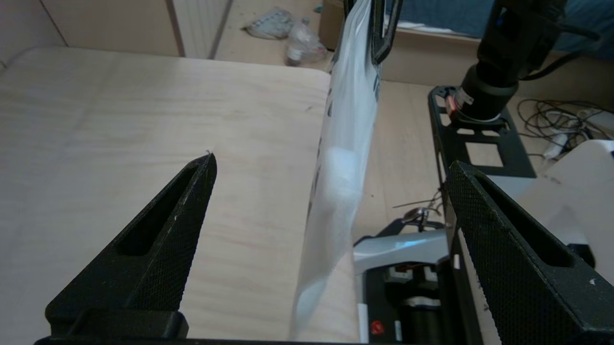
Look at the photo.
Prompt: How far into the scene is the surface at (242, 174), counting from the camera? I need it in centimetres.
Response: Approx. 28.1 cm

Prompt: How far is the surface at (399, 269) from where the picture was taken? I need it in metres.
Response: Approx. 0.796 m

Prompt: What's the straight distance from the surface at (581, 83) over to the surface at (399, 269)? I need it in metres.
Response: Approx. 1.425 m

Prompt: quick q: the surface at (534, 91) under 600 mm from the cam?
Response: No

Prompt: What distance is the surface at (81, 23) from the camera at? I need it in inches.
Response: Approx. 12.9 in

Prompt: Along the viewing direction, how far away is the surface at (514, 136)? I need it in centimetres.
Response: Approx. 55.8 cm

